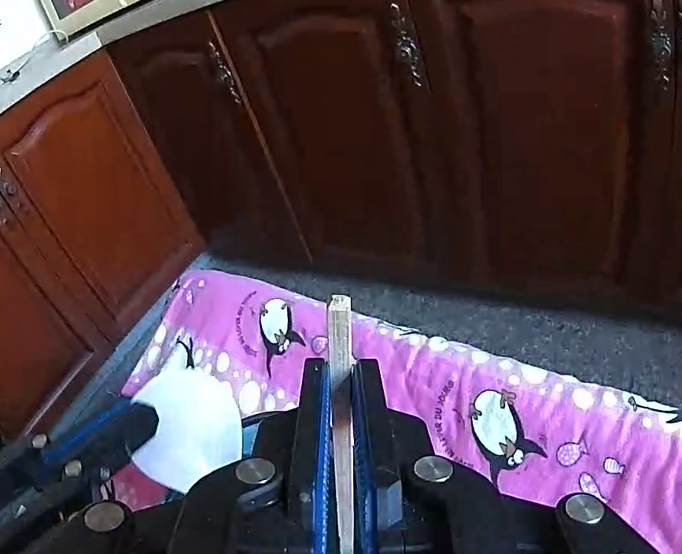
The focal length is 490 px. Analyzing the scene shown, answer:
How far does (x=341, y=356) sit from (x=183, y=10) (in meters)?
0.949

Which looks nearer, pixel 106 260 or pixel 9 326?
pixel 9 326

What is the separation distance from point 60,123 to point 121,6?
1.378ft

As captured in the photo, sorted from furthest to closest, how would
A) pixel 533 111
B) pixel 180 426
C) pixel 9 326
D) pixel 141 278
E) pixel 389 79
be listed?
pixel 141 278 → pixel 9 326 → pixel 389 79 → pixel 533 111 → pixel 180 426

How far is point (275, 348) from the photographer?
37.6 centimetres

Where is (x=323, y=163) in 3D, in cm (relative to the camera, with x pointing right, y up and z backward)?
(-3.5, 23.4, -98.3)

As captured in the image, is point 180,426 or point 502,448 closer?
point 180,426

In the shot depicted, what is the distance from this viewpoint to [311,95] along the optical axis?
34.20 inches

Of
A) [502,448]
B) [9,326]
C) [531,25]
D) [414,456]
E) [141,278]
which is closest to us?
[414,456]

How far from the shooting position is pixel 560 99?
0.651m

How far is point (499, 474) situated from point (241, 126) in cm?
92.0

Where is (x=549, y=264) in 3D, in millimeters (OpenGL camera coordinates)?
(411, 21, -897)

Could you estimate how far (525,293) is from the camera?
982 mm

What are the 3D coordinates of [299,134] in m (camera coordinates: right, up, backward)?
(-0.084, 0.287, -0.953)

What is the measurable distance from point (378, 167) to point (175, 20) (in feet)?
1.721

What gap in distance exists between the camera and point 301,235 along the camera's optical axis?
1188 millimetres

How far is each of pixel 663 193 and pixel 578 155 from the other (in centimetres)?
16.3

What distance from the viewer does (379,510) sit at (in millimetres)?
73

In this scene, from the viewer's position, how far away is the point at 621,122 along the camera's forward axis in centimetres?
62.3

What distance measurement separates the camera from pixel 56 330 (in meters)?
1.047

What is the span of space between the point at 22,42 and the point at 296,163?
1.120 m

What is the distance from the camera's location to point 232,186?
1174mm

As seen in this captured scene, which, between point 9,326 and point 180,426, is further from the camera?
point 9,326
